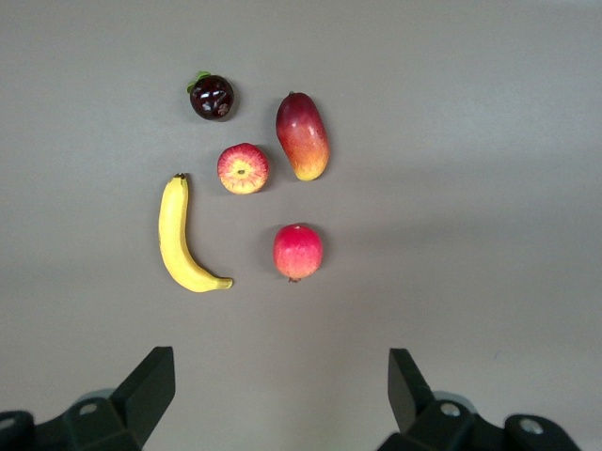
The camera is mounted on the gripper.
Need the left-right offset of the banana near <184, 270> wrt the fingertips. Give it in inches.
6.7 in left, approximately.
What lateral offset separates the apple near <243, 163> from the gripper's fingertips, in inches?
2.9 in left, roughly.
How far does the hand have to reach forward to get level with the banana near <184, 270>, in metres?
0.381 m ahead.
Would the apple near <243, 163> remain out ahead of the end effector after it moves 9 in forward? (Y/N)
Y
